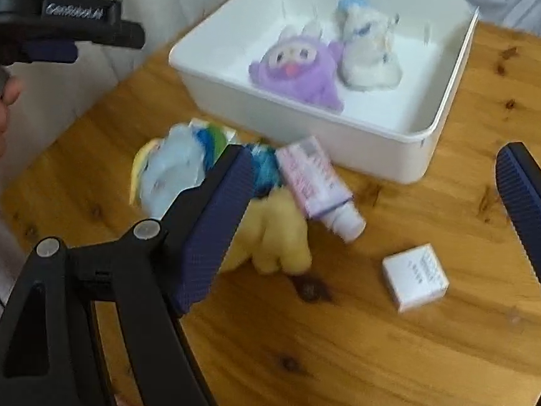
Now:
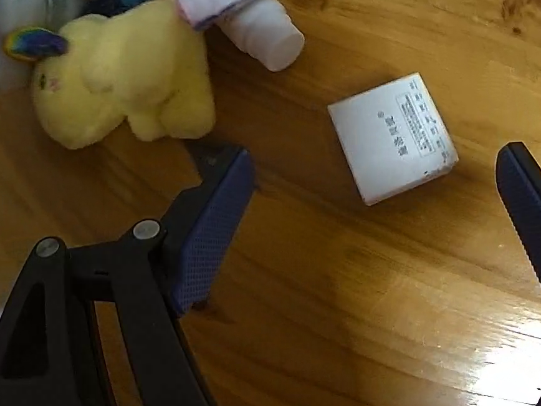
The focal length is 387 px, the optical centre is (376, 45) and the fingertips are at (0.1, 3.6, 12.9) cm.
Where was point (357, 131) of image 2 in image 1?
[394, 272]
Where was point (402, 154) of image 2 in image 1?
[420, 283]
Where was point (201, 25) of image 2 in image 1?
[315, 216]
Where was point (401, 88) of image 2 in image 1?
[419, 251]
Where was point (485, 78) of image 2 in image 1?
[467, 246]
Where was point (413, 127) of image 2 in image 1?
[426, 270]
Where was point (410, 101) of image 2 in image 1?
[424, 258]
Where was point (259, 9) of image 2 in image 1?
[342, 208]
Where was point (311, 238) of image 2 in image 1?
[364, 328]
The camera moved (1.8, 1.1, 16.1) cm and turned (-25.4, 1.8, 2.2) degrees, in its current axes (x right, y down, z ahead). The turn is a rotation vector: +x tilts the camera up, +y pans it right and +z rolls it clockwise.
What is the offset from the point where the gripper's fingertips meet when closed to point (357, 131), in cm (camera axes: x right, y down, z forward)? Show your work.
Same point in image 1: (394, 272)
Lens distortion: too large to triangulate
Depth by eye ~ 14.6 cm
Right of the camera = (x - centre x) * depth / focal length = (357 - 376) * 14.6 / 387 = -0.7 cm
Down from the camera = (y - centre y) * depth / focal length = (131 - 45) * 14.6 / 387 = 3.2 cm
Offset = (right, down, depth) - fingertips = (-0.7, 3.2, 14.6) - (0.1, 3.6, 12.9) = (-0.8, -0.4, 1.7) cm
Between the fingers? no
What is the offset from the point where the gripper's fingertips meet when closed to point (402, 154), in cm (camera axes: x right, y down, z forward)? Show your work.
Same point in image 1: (420, 283)
Lens distortion: too large to triangulate
Depth by eye ~ 14.1 cm
Right of the camera = (x - centre x) * depth / focal length = (402 - 376) * 14.1 / 387 = 0.9 cm
Down from the camera = (y - centre y) * depth / focal length = (154 - 45) * 14.1 / 387 = 4.0 cm
Offset = (right, down, depth) - fingertips = (0.9, 4.0, 14.1) - (0.1, 3.6, 12.9) = (0.8, 0.4, 1.2) cm
Between the fingers? maybe
